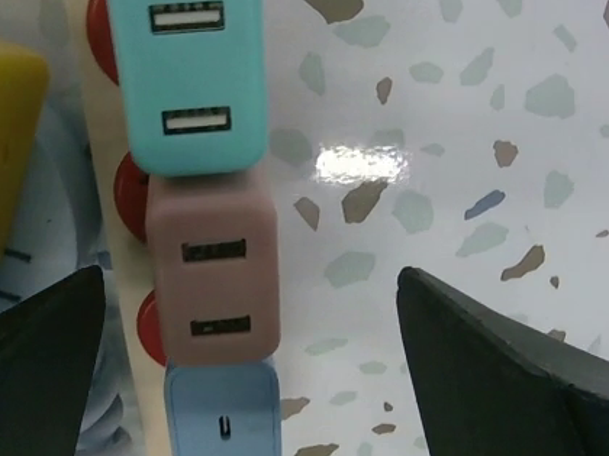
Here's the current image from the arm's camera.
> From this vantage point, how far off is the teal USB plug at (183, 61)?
9.6 centimeters
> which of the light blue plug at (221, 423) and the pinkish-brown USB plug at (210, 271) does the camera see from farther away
the light blue plug
